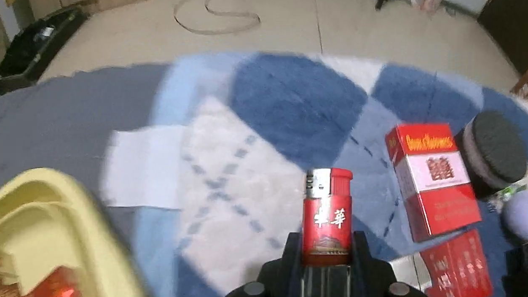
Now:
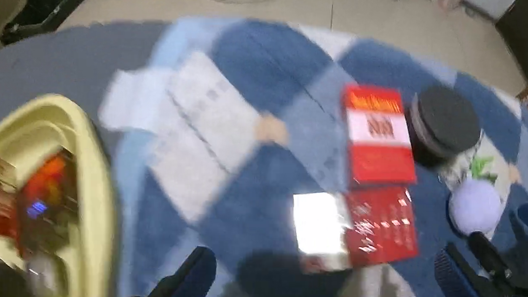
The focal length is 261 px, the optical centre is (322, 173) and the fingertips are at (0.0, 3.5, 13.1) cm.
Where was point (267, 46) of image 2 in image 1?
[291, 84]
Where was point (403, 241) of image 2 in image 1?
[479, 284]
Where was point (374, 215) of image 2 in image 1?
[451, 267]
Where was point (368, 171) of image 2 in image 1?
[438, 222]
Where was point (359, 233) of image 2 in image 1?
[441, 289]
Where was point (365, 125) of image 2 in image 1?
[426, 169]
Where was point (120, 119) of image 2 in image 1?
[131, 194]
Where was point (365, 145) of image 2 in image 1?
[430, 193]
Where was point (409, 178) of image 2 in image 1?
[476, 219]
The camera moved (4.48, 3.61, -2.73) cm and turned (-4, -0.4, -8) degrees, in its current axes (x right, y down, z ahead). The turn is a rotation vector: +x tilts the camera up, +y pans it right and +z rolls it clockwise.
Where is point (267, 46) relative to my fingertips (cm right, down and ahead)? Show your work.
In image 1: (291, 84)
Lens distortion: too large to triangulate
Depth by eye ≈ 24.8 cm
Right of the camera ≈ -5.8 cm
Down from the camera ≈ -13.5 cm
Offset = (right, down, depth) - fingertips = (-5.8, -13.5, 24.8) - (0.0, 3.5, 13.1) = (-5.8, -17.0, 11.7) cm
Would closing now pinch that exact spot? no
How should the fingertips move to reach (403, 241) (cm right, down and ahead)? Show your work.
In image 1: (479, 284)
Lens distortion: too large to triangulate
Depth by eye ≈ 19.1 cm
Right of the camera ≈ 6.3 cm
Down from the camera ≈ 5.3 cm
Offset = (right, down, depth) - fingertips = (6.3, 5.3, 19.1) - (0.0, 3.5, 13.1) = (6.3, 1.8, 6.0) cm
Would closing now pinch that exact spot? no
